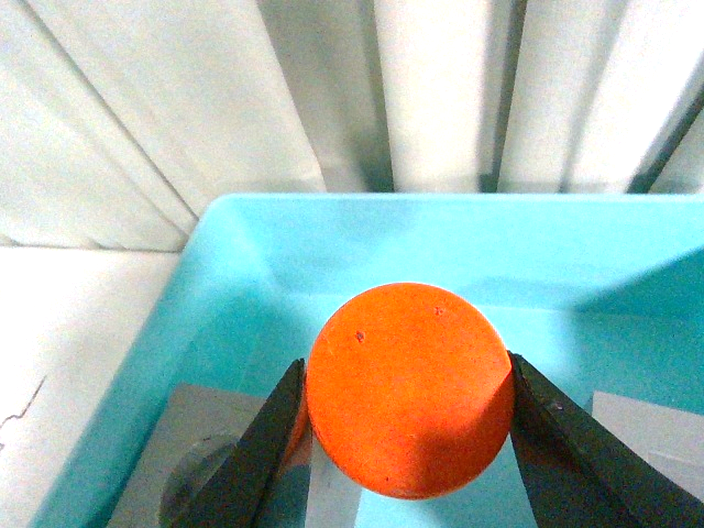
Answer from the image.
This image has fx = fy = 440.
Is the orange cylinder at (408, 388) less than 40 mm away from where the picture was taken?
nope
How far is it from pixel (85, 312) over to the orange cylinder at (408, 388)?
around 387 mm
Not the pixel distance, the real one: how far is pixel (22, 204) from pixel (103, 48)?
around 216 mm
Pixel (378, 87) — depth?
around 230 mm
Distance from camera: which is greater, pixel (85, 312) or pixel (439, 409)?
pixel (85, 312)
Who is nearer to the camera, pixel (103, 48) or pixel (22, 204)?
pixel (103, 48)
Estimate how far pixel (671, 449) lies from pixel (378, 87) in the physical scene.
around 207 mm
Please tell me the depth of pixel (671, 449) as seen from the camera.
around 165 mm
